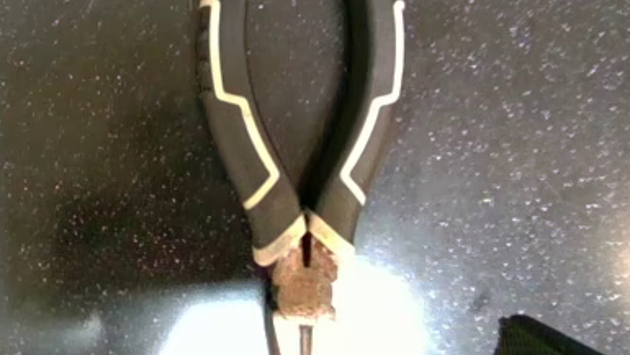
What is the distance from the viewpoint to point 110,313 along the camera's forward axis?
14.8 centimetres

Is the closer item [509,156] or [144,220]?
[144,220]

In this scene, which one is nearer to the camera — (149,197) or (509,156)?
(149,197)

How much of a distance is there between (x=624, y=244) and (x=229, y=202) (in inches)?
5.01

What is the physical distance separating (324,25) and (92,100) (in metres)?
0.071

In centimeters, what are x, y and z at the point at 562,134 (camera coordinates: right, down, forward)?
(7.5, -1.3, 17.8)

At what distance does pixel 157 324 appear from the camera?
15.1cm

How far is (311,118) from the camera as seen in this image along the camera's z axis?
0.516ft

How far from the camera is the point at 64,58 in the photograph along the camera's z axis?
138 millimetres

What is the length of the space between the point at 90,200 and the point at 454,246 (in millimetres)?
110

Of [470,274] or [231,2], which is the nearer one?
[231,2]

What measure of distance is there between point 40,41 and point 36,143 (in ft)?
0.093

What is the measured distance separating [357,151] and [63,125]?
82mm

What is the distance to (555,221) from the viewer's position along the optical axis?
0.180 m

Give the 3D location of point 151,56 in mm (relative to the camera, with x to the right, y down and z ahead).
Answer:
(-46, -34, 144)

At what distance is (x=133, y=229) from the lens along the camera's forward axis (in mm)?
147

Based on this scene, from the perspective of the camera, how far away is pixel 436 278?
171 millimetres

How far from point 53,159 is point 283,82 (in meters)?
0.070

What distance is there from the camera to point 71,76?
0.456ft

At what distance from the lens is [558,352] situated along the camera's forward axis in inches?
3.35

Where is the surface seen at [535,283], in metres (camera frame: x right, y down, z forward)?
(0.068, 0.033, 0.180)
